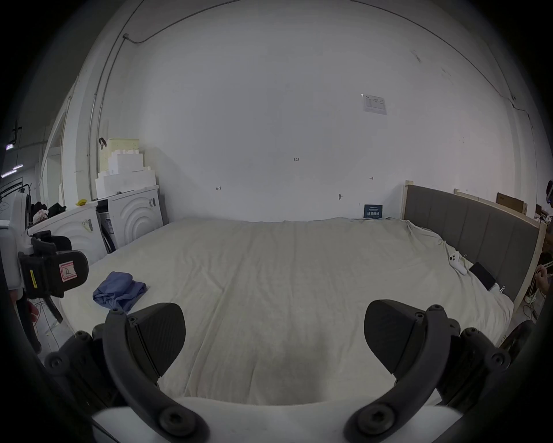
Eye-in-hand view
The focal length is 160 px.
Judge whether the bed at (284, 270) lies more than 100 cm away from the camera. Write 1 for yes and 0 for no.
0
Of the two, the surface at (190, 245) and the surface at (197, 145), which one is farther back?
The surface at (197, 145), I'd say.
How much distance separates the camera from the surface at (266, 148)?
The surface at (266, 148) sits about 117.9 cm away.
Figure out the depth difference between the surface at (338, 105) and the closer surface at (147, 246)
Roughly 24.3 cm.
